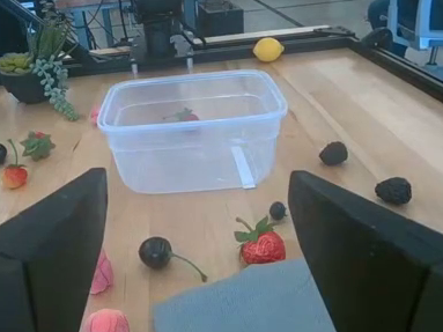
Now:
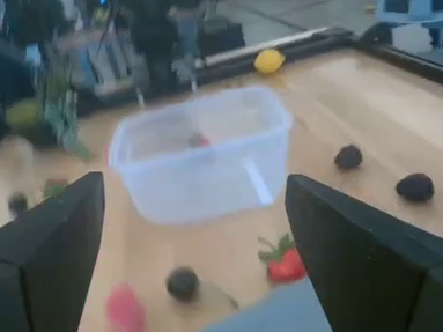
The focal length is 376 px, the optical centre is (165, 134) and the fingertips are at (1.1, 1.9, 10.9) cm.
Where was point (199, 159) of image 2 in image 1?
[186, 133]
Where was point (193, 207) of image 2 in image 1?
[174, 180]
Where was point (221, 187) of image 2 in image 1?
[204, 164]
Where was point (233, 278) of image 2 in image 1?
[205, 252]
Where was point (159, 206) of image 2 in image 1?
[140, 175]
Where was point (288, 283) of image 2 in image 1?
[259, 264]
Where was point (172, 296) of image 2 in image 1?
[144, 263]
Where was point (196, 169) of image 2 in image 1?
[181, 143]
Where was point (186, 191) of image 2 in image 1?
[169, 163]
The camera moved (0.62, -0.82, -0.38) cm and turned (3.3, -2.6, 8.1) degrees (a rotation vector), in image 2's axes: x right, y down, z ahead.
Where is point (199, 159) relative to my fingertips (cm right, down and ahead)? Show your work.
In image 1: (186, 133)
Lens distortion: small
With the camera's turn undone = (186, 133) rotated by (-3.3, 2.6, -8.1) degrees = (204, 150)
Shift in y = 150 - 159 = -9 px, too small to triangulate
Depth ~ 32.4 cm
Right of the camera = (x - centre x) * depth / focal length = (199 - 165) * 32.4 / 376 = 2.9 cm
Down from the camera = (y - centre y) * depth / focal length = (159 - 134) * 32.4 / 376 = 2.2 cm
Offset = (right, down, depth) - fingertips = (2.9, 2.2, 32.4) - (1.1, 1.9, 10.9) = (1.8, 0.3, 21.5) cm
Would closing now pinch that exact spot? no
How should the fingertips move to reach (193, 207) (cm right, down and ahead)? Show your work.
In image 1: (174, 180)
Lens distortion: small
With the camera's turn undone = (174, 180) rotated by (-3.3, 2.6, -8.1) degrees = (199, 199)
Shift in y = 199 - 207 = -8 px, too small to triangulate
Depth ~ 35.9 cm
Right of the camera = (x - centre x) * depth / focal length = (193 - 165) * 35.9 / 376 = 2.7 cm
Down from the camera = (y - centre y) * depth / focal length = (207 - 134) * 35.9 / 376 = 7.0 cm
Offset = (right, down, depth) - fingertips = (2.7, 7.0, 35.9) - (1.1, 1.9, 10.9) = (1.6, 5.1, 25.0) cm
Would closing now pinch that exact spot? no
